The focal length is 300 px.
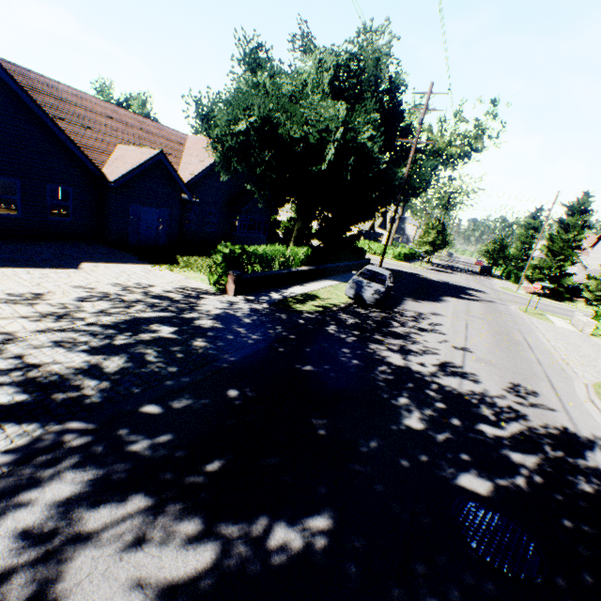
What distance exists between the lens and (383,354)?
31.2ft

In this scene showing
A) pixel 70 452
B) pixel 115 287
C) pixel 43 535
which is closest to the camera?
pixel 43 535

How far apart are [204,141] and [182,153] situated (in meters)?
2.22

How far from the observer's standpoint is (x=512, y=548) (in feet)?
13.3

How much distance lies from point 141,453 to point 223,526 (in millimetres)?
1602

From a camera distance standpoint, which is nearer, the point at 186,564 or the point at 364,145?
the point at 186,564

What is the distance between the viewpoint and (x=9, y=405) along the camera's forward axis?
4531mm

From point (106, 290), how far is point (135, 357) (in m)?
4.72

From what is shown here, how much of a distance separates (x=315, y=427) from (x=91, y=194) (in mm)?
16869

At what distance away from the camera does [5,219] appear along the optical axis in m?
13.0

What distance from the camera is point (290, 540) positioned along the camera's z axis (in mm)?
3551

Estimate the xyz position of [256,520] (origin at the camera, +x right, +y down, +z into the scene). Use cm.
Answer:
(-54, 270, 369)

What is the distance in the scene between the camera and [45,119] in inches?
504

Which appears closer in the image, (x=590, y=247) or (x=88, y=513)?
(x=88, y=513)

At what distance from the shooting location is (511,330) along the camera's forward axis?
1648 centimetres

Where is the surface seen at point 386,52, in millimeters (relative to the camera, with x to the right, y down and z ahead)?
(4883, -14116, 17078)

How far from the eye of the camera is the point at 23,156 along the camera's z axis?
12.9 meters

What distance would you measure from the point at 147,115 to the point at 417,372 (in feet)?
307

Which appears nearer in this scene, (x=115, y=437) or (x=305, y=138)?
(x=115, y=437)

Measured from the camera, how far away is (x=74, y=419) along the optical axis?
4.56 m

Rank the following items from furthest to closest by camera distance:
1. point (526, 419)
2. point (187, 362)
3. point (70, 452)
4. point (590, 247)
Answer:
point (590, 247)
point (526, 419)
point (187, 362)
point (70, 452)

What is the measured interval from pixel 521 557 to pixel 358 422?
2.84 m

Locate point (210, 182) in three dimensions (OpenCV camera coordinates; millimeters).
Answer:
(-6570, -8634, 22016)
